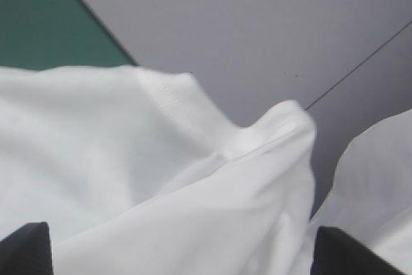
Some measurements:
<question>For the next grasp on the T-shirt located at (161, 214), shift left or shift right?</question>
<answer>left</answer>
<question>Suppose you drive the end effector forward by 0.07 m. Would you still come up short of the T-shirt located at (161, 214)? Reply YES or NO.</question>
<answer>YES</answer>
